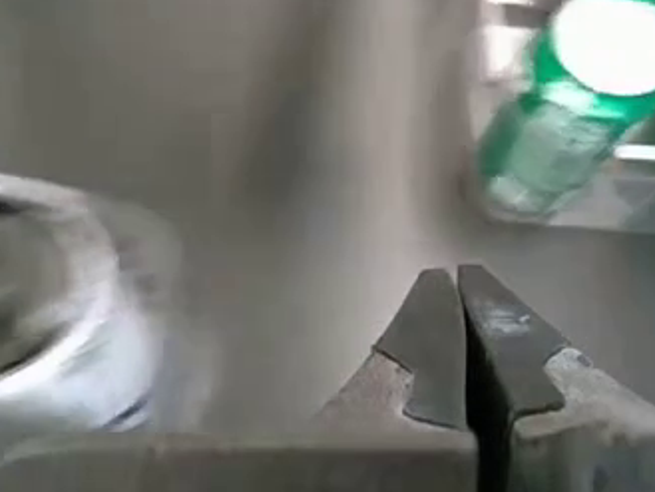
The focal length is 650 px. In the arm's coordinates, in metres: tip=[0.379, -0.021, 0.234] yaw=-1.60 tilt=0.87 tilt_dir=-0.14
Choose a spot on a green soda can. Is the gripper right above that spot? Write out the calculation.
Green soda can: pixel (602, 56)
Going straight down, the gripper lands at: (330, 456)
Offset right in the image ≈ 0.107 m
Offset up in the image ≈ 0.158 m
Image right, in the arm's axes = (cos(yaw), sin(yaw)) = (cos(-1.60), sin(-1.60)) = (-0.029, -1.000)
Image up, in the arm's axes = (-sin(yaw), cos(yaw)) = (1.000, -0.029)
Move = offset right × image right + offset up × image up = 0.107 × (-0.029, -1.000) + 0.158 × (1.000, -0.029) = (0.155, -0.112) m
New position = tip + move = (0.379, -0.021) + (0.155, -0.112) = (0.534, -0.133) m
Length of the move = √(0.155² + (-0.112)²) = 0.191 m
Lined up (within 0.02 m)? 0.191 ≥ 0.02, so no
